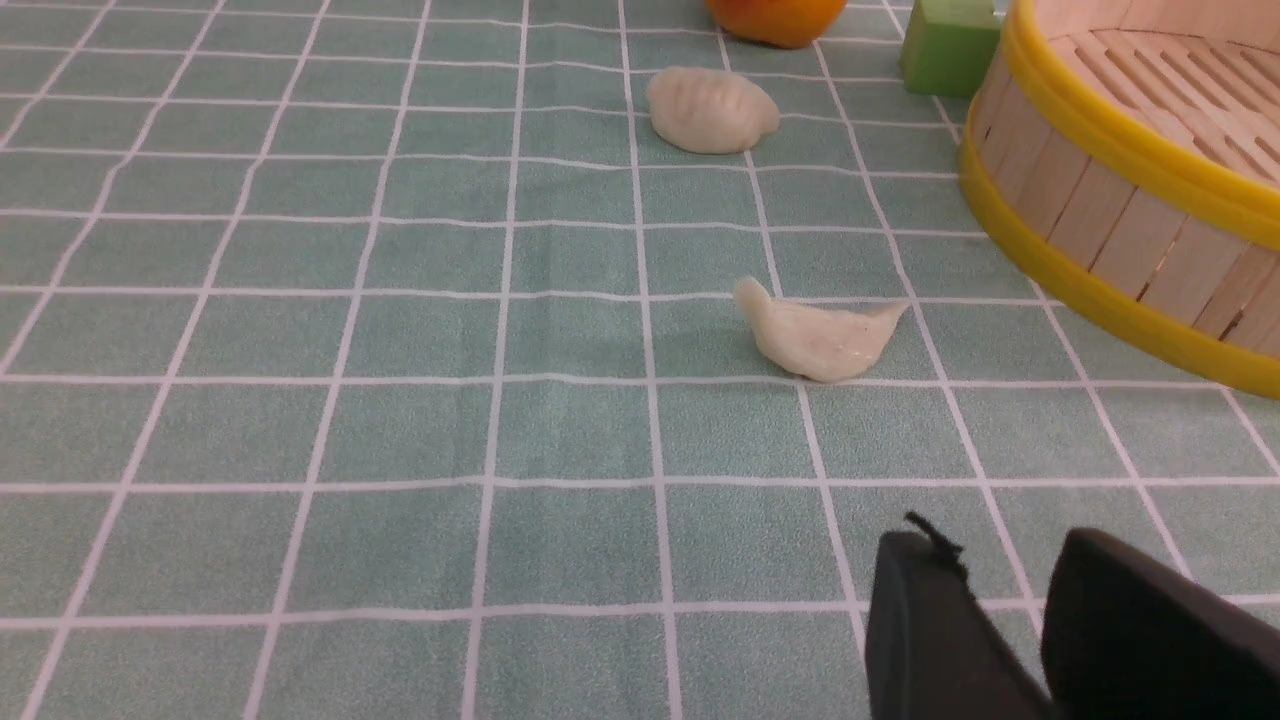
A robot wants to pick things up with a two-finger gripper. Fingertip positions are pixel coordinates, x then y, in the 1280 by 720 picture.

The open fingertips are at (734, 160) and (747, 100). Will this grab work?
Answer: Yes

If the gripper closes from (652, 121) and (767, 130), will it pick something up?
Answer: No

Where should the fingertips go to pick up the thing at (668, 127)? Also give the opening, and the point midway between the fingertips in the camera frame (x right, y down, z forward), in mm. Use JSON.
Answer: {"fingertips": [[633, 133], [802, 114]], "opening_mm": 78, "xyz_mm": [32, -106, 388]}

